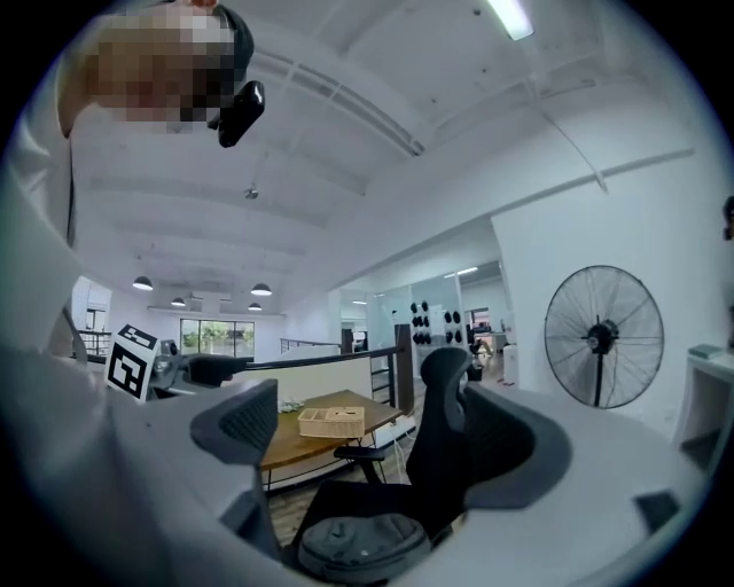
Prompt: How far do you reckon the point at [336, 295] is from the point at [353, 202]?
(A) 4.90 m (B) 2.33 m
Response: B

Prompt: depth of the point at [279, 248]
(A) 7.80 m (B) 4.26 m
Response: B

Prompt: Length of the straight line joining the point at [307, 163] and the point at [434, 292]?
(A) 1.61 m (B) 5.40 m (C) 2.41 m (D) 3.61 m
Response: D

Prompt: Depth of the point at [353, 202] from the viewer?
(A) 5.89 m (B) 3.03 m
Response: B

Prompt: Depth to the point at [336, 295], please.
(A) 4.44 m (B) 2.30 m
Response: A

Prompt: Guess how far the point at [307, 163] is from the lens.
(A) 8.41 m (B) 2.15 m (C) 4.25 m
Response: B

